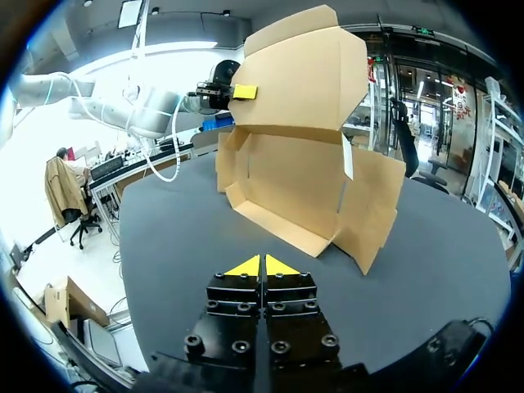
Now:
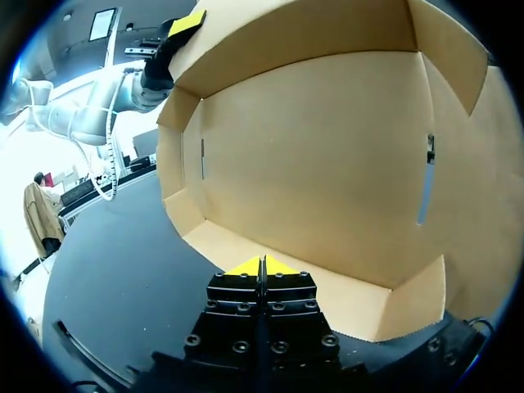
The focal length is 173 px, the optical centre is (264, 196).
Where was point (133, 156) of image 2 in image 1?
hidden
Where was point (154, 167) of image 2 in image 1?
[182, 148]
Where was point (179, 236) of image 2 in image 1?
[231, 207]
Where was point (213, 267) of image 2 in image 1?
[256, 226]
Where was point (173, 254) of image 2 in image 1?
[230, 217]
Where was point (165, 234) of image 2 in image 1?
[222, 207]
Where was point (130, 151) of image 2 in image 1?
hidden
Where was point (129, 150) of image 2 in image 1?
hidden
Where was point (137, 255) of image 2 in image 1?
[206, 217]
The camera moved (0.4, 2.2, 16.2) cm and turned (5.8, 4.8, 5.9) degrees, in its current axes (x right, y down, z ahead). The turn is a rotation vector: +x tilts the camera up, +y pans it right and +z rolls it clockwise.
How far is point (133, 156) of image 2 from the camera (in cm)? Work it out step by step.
In image 1: hidden, so can't triangulate
Estimated depth ≈ 225.3 cm
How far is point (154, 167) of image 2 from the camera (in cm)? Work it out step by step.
In image 1: (182, 148)
Lens distortion: too large to triangulate
Estimated depth ≈ 109.0 cm
